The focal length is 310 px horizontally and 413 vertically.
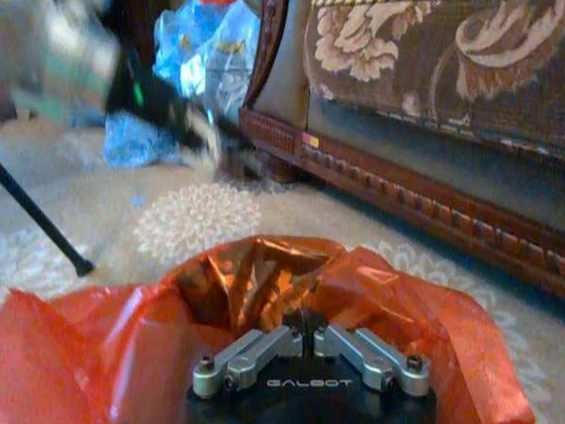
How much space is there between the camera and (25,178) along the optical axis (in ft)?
3.160

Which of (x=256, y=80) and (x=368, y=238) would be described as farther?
(x=256, y=80)

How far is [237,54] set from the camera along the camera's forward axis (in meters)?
1.048

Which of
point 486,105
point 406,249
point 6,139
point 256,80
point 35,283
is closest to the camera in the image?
point 486,105

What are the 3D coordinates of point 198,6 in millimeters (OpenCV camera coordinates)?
(-332, -611, 1236)

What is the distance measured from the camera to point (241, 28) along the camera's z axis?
1.057 meters

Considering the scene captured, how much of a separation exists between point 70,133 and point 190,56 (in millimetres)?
593

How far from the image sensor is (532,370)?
1.729 feet

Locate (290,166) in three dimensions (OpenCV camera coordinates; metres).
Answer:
(0.024, -0.107, 0.978)

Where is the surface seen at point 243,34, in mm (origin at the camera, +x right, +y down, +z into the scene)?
(-132, -449, 1056)

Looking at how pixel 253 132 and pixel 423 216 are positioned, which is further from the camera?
pixel 253 132

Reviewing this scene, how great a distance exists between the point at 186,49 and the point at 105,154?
43.1cm

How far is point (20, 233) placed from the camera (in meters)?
0.751

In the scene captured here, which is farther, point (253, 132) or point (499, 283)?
point (253, 132)

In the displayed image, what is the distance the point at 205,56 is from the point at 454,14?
2.470 feet

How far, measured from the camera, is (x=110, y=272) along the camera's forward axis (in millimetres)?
669

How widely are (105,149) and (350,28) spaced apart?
0.885 m

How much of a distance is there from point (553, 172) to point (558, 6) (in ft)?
0.662

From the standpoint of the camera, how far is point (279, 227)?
0.822 meters

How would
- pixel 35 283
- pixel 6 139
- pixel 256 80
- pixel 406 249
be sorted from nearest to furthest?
pixel 35 283
pixel 406 249
pixel 256 80
pixel 6 139

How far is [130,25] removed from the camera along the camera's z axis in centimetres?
191.5

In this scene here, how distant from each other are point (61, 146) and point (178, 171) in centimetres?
49.2

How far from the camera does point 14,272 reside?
2.123 ft
